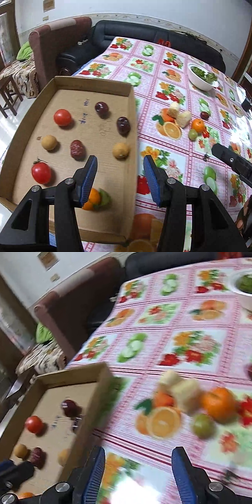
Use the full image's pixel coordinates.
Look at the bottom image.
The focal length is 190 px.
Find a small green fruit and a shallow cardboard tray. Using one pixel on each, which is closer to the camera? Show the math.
Small green fruit: pixel (203, 425), depth ≈ 18.5 cm
Shallow cardboard tray: pixel (97, 387), depth ≈ 27.0 cm
Comparison: 18.5 < 27.0
Closer to the camera: small green fruit
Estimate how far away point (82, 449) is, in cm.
23.5
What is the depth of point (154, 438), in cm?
22.0
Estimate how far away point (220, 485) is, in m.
0.08
